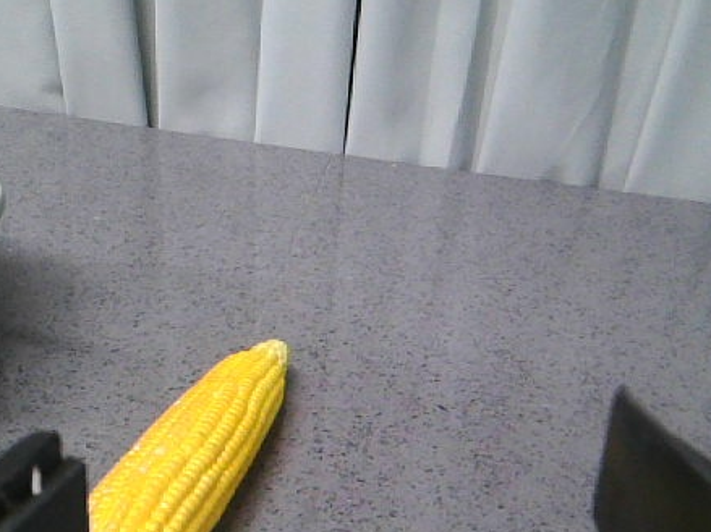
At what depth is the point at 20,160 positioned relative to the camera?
2.278 feet

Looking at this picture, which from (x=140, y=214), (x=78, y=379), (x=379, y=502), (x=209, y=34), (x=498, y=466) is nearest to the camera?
(x=379, y=502)

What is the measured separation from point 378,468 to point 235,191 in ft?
1.111

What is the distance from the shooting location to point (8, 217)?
607 mm

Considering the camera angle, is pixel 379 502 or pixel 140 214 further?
pixel 140 214

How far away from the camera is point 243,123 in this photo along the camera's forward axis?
2.590 ft

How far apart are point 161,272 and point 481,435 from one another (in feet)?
0.830

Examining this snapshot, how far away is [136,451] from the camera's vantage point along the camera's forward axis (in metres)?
0.347

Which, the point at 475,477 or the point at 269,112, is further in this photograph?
the point at 269,112

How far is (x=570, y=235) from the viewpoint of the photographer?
67.2cm

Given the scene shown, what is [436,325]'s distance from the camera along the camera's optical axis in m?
0.535

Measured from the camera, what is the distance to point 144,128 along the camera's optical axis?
0.789 m

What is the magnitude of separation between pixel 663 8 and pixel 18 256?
1.799 feet

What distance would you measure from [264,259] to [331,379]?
14.5 centimetres

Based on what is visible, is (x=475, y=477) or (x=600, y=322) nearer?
(x=475, y=477)

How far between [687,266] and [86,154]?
52.3 centimetres

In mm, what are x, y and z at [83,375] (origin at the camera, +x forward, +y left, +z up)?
(455, 157, -63)

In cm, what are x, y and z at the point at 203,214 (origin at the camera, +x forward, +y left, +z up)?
(64.3, 12.4, 4.2)

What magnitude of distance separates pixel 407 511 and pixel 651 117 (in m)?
0.475

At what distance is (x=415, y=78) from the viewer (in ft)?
2.417

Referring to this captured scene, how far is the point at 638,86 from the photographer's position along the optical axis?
71.4 centimetres

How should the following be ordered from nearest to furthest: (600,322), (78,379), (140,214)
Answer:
(78,379) → (600,322) → (140,214)

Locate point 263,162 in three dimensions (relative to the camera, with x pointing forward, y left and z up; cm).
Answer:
(74.5, 8.7, 9.7)
